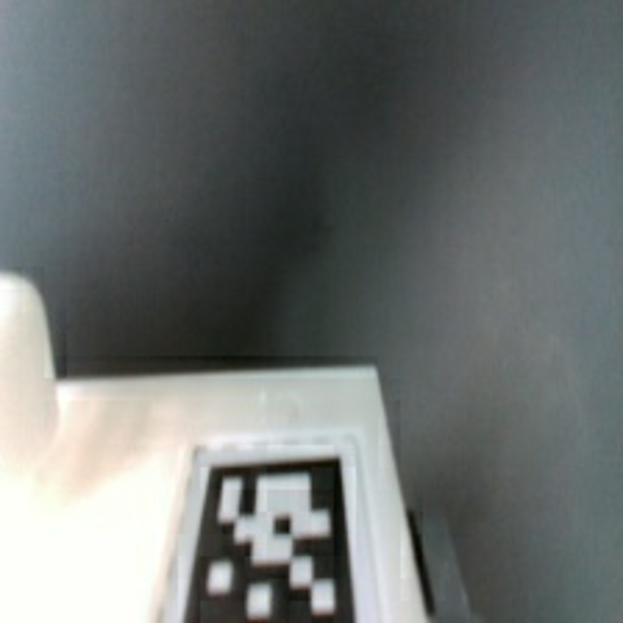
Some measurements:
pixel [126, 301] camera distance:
115mm.
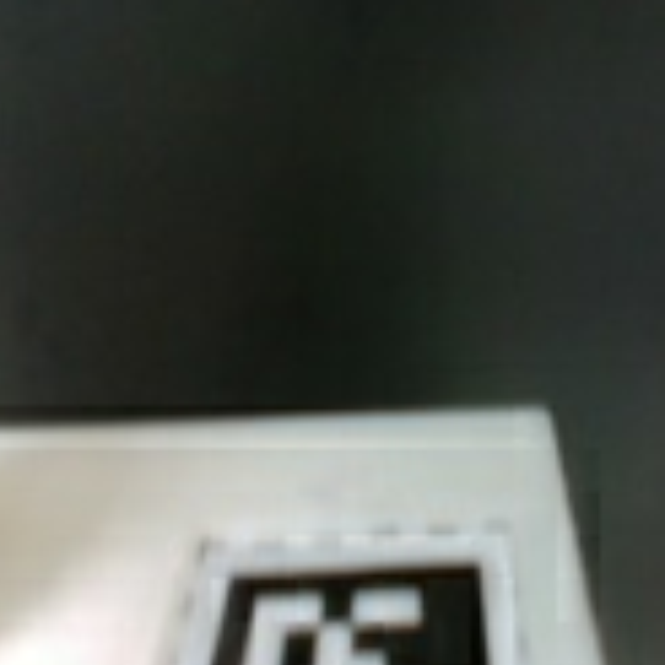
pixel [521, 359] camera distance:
133mm.
